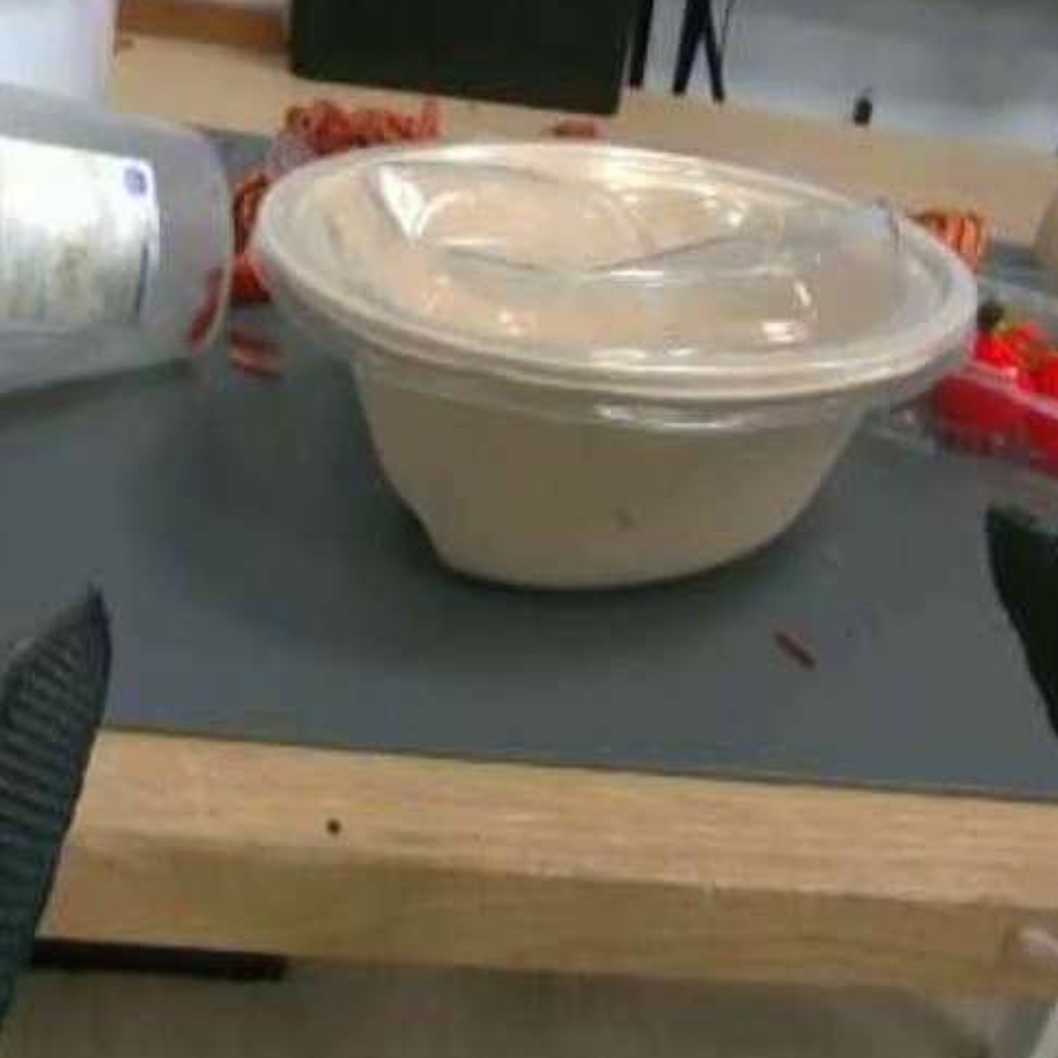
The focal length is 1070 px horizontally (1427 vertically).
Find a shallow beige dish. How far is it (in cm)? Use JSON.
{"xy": [618, 389], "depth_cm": 22.2}
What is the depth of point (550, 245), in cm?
33.0
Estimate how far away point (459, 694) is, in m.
0.256
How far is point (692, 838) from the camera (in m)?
0.232
